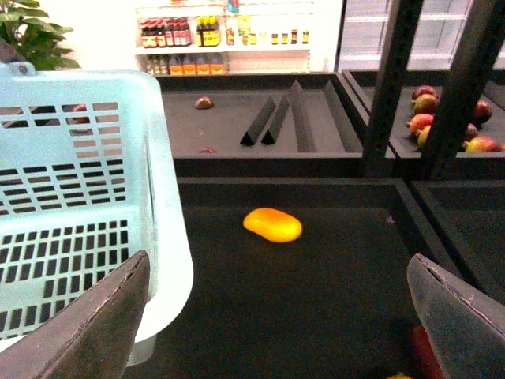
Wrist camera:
1. Is the basket at x=90, y=193's pixel x-coordinate less than half the image width?
[1] no
[2] yes
[2]
2. Which side edge, right or left, would the basket at x=90, y=193 leave the frame through if it took the shortest horizontal path out?
[1] right
[2] left
[2]
